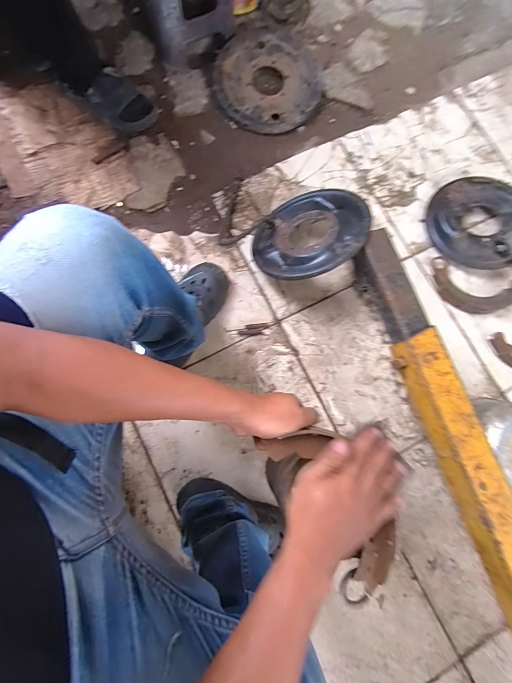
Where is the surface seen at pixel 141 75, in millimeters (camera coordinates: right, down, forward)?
(-320, -741, 854)

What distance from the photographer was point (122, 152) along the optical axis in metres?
0.807

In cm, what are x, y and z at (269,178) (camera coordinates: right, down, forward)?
(3.8, -44.6, 83.7)

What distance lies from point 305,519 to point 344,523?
0.133 feet

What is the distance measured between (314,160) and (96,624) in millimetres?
1005

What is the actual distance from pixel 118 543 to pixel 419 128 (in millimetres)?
1164

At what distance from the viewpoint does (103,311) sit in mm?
303

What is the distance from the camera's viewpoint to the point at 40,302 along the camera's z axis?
27.1cm

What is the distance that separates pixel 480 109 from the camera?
0.889 metres

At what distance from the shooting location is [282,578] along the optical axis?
11.30 inches

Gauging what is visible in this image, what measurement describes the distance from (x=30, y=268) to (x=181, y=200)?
0.632 metres

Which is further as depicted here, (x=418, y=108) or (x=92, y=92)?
(x=418, y=108)

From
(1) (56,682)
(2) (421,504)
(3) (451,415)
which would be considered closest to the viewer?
(1) (56,682)

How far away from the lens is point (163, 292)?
0.436m

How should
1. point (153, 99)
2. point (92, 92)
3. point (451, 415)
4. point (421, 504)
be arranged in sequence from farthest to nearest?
point (153, 99)
point (92, 92)
point (421, 504)
point (451, 415)

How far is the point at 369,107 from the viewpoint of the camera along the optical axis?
87.4cm

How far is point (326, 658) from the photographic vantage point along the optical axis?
2.027 ft

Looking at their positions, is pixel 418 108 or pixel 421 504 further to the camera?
pixel 418 108

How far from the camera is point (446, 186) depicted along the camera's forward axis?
820mm

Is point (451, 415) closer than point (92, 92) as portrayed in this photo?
Yes

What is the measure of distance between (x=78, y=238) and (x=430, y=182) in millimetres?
924

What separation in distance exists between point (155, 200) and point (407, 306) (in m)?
0.659

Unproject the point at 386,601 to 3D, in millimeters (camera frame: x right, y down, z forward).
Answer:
(275, 548, 647)
